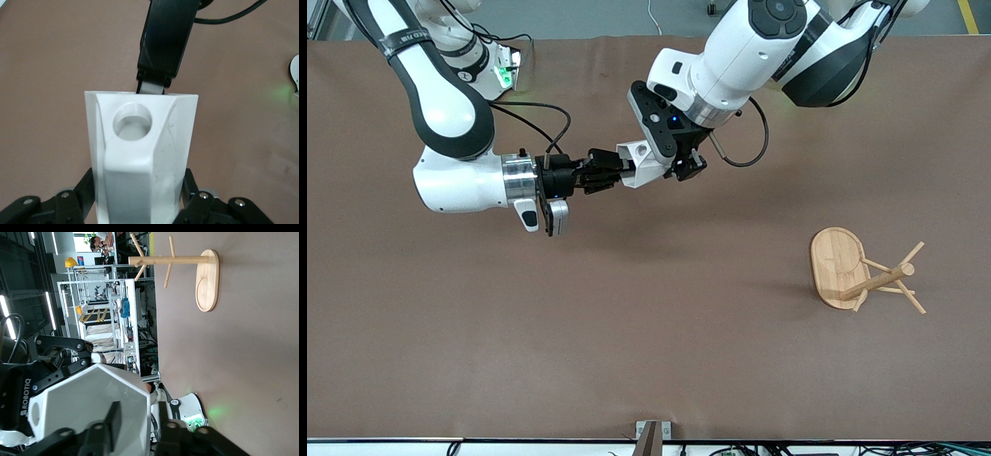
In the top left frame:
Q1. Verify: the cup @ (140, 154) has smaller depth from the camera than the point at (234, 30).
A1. Yep.

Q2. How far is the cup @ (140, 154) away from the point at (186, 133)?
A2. 3.9 centimetres.

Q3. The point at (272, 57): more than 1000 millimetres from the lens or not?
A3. Nope.

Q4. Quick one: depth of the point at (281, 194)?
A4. 59.5 centimetres.

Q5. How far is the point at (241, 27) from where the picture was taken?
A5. 67.1 centimetres.

